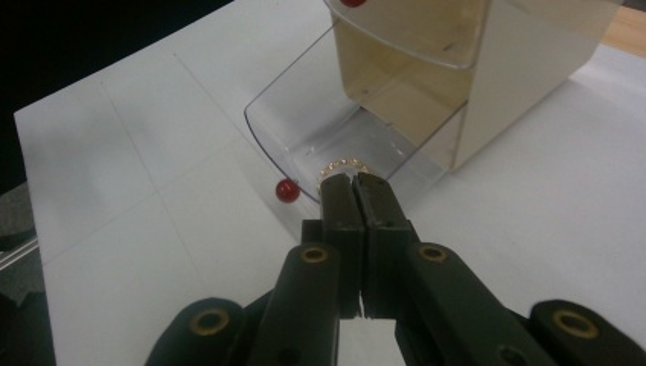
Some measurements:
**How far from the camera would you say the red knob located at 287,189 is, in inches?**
8.9 inches

